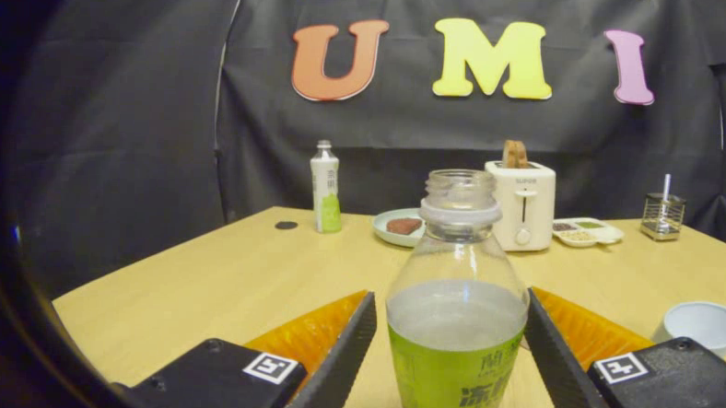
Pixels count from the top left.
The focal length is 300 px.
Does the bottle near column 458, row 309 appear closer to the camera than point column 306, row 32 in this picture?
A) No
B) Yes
B) Yes

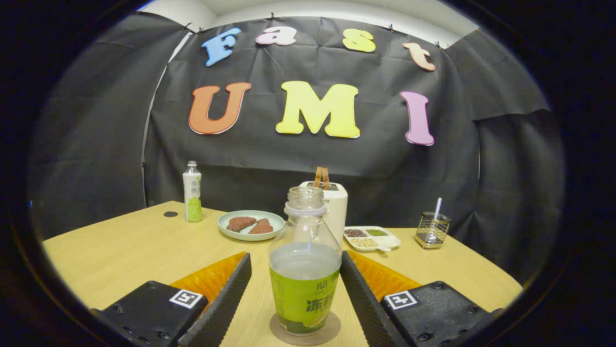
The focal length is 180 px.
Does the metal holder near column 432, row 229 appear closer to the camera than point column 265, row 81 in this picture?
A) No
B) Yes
B) Yes

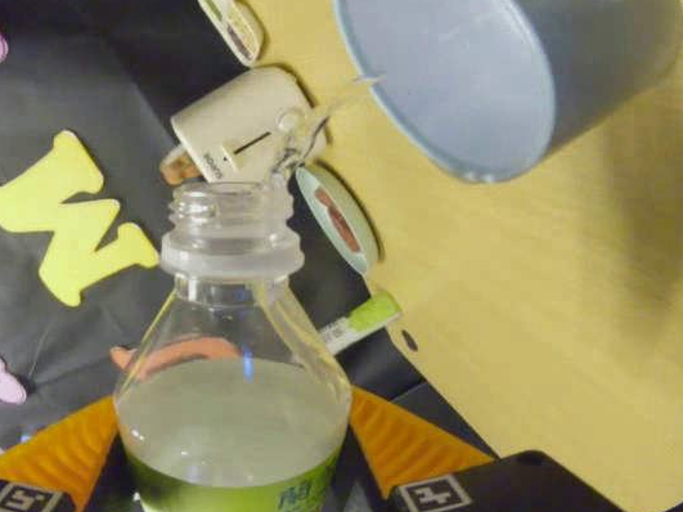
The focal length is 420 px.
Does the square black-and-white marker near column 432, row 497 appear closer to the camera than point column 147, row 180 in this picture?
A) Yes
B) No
A) Yes

